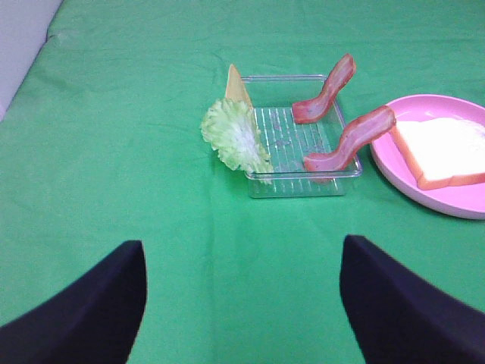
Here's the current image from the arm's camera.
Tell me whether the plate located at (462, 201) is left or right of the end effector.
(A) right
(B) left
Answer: A
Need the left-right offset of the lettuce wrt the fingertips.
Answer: Left: 8 millimetres.
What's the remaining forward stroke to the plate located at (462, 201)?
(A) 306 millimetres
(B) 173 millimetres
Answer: A
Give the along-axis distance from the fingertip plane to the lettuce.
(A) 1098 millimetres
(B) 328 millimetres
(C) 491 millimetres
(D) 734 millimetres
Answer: B
